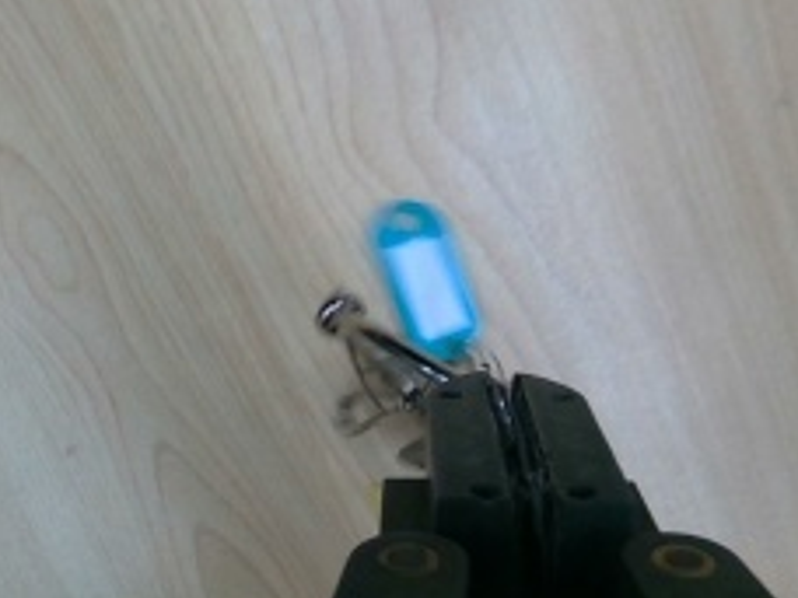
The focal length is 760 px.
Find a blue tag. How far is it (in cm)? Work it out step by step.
Pixel: (425, 292)
Edge pixels: (392, 294), (464, 267)
Apparent span = √((464 - 392)² + (294 - 267)²) = 77 px
Physical span ≈ 2.3 cm
Distance from the camera = focal length · physical span / apparent span = 760 · 2.3 / 77 = 22.7 cm
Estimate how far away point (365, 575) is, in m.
0.07
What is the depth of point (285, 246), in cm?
22.2
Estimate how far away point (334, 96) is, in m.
0.22
